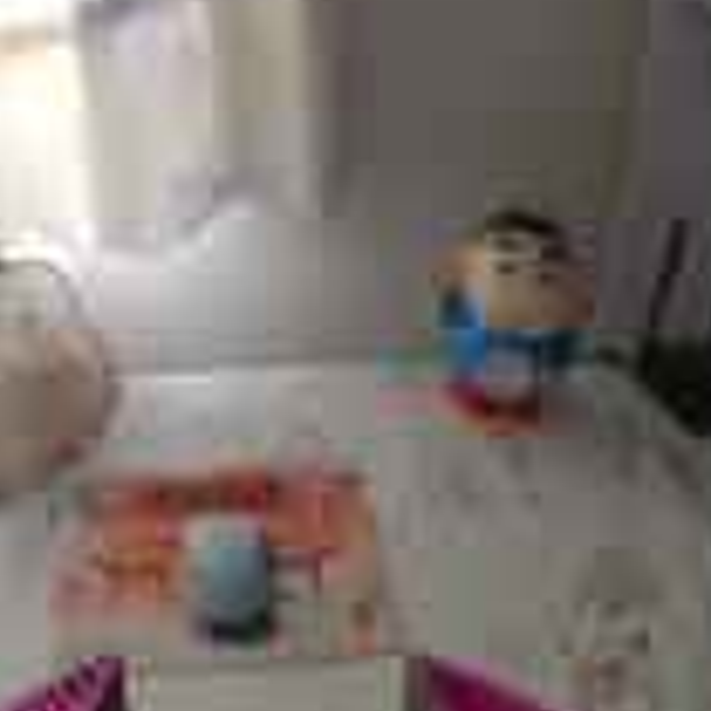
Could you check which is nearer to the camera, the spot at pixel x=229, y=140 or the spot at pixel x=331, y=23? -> spot at pixel x=331, y=23
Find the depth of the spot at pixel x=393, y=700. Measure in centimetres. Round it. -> 36
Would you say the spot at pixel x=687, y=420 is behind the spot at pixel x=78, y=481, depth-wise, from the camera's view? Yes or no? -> yes
